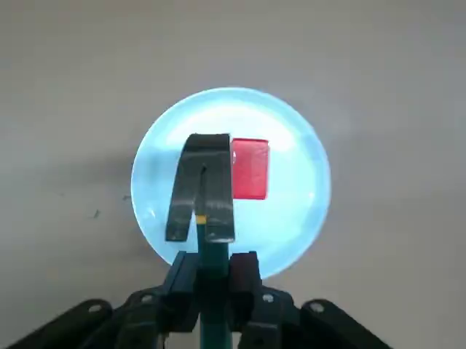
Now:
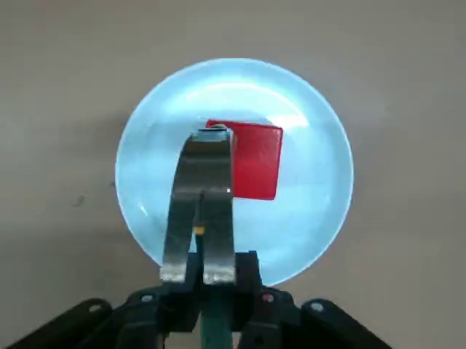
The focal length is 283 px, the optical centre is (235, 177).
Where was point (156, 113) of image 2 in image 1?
[164, 134]
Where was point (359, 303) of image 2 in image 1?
[345, 290]
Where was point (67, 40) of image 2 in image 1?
[87, 78]
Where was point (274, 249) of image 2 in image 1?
[268, 245]
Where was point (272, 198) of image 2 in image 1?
[264, 198]
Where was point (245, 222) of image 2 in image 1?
[242, 224]
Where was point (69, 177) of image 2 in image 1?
[88, 192]
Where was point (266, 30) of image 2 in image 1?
[251, 64]
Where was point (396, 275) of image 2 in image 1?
[374, 263]
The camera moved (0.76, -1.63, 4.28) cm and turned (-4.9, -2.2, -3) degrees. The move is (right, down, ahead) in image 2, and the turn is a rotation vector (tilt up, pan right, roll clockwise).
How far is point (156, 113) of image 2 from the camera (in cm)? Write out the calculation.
Same point in image 1: (164, 134)
Lens distortion: small
With the camera's turn undone = (164, 134) rotated by (4.9, 2.2, 3) degrees = (177, 106)
Disparity in x = 177 - 156 = 21 px
Pixels from centre = 177 - 235 = -58 px
Depth = (focal length * move right - pixels from centre * move ahead) / disparity = (283 * 0.76 - (-58) * 4.28) / 21 = (215.08 - (-248.24)) / 21 = 463.32 / 21 = 22.1 cm
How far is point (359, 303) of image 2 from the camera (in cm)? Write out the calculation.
Same point in image 1: (345, 290)
Lens distortion: small
With the camera's turn undone = (345, 290) rotated by (4.9, 2.2, 3) degrees = (349, 270)
Disparity in y = 270 - 303 = -33 px
Pixels from centre = 270 - 177 = 93 px
Depth = (focal length * move down - pixels from centre * move ahead) / disparity = (283 * (-1.63) - 93 * 4.28) / (-33) = (-461.29 - 398.04) / (-33) = -859.33 / (-33) = 26.0 cm
